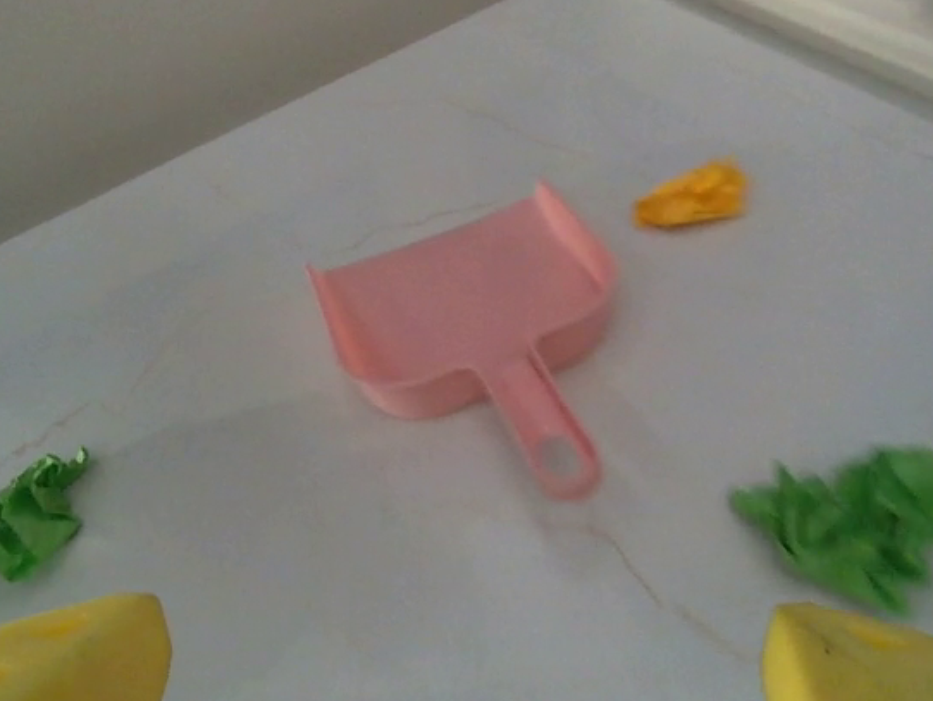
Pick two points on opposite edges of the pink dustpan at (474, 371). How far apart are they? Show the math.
Real size ~ 11.2 cm
Edges: (378, 407), (606, 323)
Apparent size = sqrt((606 - 378)**2 + (407 - 323)**2) = 243 px
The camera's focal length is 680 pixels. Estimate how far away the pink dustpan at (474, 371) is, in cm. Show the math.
Distance = focal length * real size / apparent size = 680 * 11.2 / 243 = 31.3 cm
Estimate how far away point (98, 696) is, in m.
0.08
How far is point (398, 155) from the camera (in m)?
0.44
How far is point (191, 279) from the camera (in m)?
0.41
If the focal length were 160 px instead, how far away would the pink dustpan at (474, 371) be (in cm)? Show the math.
Distance = focal length * real size / apparent size = 160 * 11.2 / 243 = 7.4 cm
